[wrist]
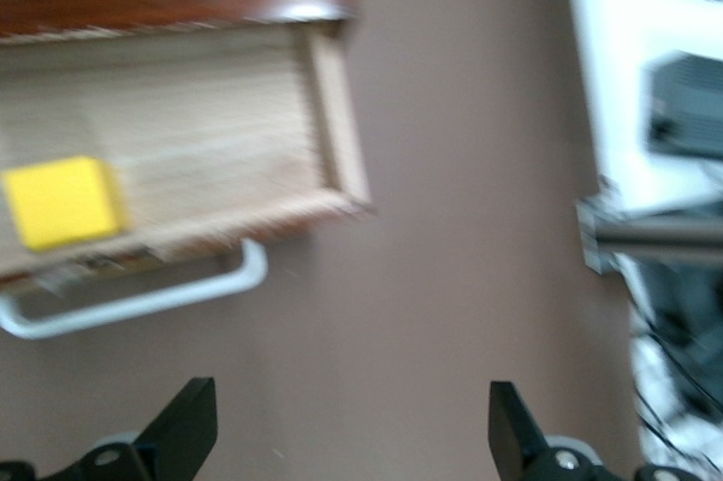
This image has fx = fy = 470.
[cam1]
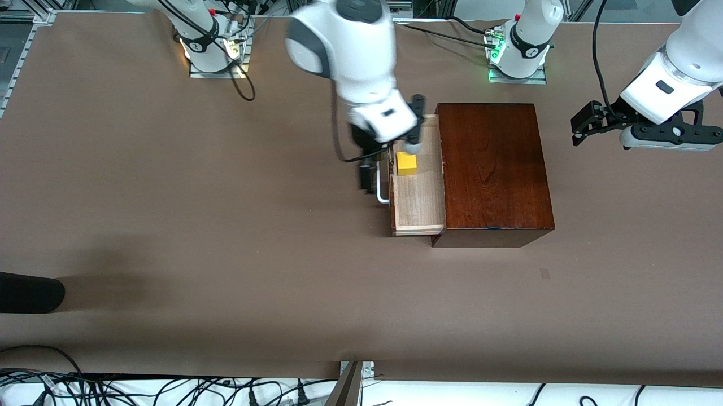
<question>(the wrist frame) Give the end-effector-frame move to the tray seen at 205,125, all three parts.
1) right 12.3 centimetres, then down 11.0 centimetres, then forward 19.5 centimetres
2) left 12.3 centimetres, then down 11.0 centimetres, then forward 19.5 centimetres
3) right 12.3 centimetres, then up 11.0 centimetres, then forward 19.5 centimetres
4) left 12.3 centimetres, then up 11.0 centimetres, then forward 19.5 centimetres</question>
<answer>4) left 12.3 centimetres, then up 11.0 centimetres, then forward 19.5 centimetres</answer>
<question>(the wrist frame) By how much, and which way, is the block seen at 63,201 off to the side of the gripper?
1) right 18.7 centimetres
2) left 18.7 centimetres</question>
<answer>2) left 18.7 centimetres</answer>
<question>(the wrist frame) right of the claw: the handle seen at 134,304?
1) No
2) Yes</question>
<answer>1) No</answer>
